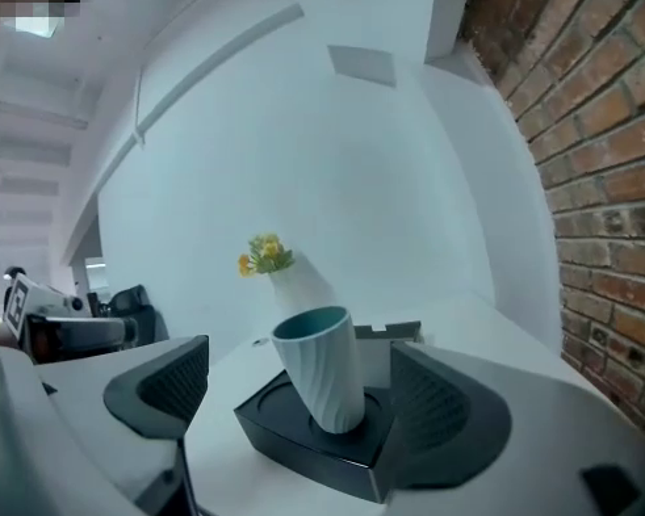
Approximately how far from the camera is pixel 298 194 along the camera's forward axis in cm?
64.7

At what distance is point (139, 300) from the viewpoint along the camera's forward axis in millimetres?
971

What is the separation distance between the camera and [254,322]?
0.763 metres

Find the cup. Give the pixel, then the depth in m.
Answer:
(325, 373), 0.159 m

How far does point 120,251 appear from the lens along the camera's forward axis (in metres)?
1.046

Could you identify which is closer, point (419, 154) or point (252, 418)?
point (252, 418)

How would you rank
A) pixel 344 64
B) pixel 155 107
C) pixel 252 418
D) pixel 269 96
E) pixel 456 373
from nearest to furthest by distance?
1. pixel 456 373
2. pixel 252 418
3. pixel 344 64
4. pixel 269 96
5. pixel 155 107

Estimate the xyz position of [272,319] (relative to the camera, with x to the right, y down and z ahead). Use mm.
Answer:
(-188, 241, 737)

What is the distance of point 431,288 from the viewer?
58.1 cm

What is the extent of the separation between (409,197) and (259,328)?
2.371ft

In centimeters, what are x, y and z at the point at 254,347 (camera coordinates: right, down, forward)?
(-23.0, 31.5, 63.7)

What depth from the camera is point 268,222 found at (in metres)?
0.689

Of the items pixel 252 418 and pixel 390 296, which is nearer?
pixel 252 418

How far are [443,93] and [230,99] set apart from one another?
83.8 centimetres

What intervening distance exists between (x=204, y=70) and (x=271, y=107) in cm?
58.6

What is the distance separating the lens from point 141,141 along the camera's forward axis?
0.854 m

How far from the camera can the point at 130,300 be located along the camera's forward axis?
3.097ft

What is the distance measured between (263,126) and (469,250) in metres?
0.811

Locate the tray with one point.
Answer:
(292,426)
